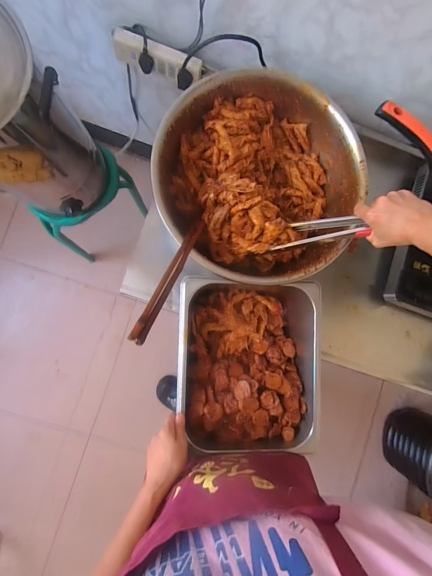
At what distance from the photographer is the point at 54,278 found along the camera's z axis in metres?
1.20

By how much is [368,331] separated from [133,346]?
34.06 inches

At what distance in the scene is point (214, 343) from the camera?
2.006ft

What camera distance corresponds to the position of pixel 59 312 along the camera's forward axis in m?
1.20

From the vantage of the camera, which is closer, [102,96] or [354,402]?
[102,96]

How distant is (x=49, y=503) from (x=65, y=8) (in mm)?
1625

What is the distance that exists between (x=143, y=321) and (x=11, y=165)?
0.42 metres

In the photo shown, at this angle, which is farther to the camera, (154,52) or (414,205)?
(154,52)

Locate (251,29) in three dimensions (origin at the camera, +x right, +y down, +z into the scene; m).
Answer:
(0.069, -0.506, 0.558)

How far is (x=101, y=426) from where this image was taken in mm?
1173

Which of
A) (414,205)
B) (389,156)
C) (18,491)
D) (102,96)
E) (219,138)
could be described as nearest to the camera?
(414,205)

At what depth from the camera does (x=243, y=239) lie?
1.759ft

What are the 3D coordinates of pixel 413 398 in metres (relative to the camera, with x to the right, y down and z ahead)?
(0.856, 0.476, 1.233)

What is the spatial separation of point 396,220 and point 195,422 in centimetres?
47.6

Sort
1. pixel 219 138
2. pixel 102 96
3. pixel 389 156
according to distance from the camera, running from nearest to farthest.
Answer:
pixel 219 138
pixel 389 156
pixel 102 96

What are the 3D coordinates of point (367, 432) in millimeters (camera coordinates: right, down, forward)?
(662, 631, 1247)

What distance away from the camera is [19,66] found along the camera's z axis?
419 millimetres

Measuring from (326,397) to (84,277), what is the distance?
121.9 cm

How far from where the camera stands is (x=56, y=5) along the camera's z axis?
641mm

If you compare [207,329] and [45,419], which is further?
[45,419]

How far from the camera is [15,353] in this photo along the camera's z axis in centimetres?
117.1

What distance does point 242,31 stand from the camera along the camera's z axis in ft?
1.85

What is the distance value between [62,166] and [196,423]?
61.2 centimetres
